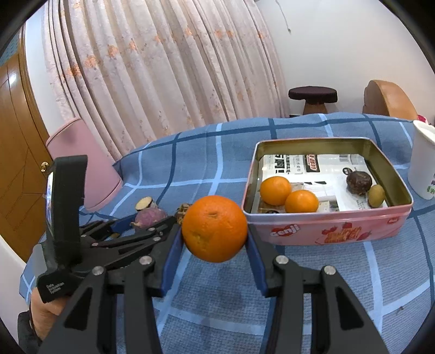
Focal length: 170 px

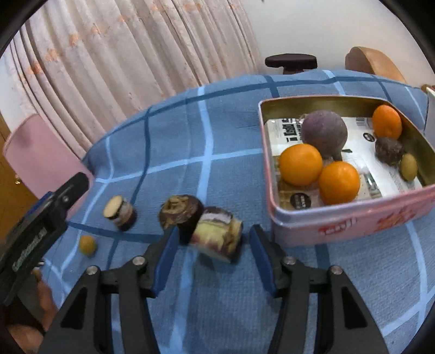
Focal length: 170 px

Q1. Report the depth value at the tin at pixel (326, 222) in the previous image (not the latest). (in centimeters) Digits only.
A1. 12.0

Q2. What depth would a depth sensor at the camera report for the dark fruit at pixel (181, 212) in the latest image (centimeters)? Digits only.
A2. 13.6

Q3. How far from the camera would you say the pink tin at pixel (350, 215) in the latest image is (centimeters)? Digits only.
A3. 7.0

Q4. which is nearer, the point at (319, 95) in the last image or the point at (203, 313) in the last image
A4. point at (203, 313) in the last image

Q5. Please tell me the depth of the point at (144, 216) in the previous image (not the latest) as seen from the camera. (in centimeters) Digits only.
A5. 19.2

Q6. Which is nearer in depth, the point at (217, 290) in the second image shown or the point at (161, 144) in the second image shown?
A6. point at (217, 290) in the second image shown

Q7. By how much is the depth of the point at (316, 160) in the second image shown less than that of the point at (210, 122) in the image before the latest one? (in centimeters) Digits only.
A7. 124.0

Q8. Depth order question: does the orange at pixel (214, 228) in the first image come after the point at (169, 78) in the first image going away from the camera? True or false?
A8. False.

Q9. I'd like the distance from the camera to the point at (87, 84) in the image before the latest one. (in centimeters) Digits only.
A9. 64.5

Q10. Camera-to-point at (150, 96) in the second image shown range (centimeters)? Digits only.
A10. 96.5

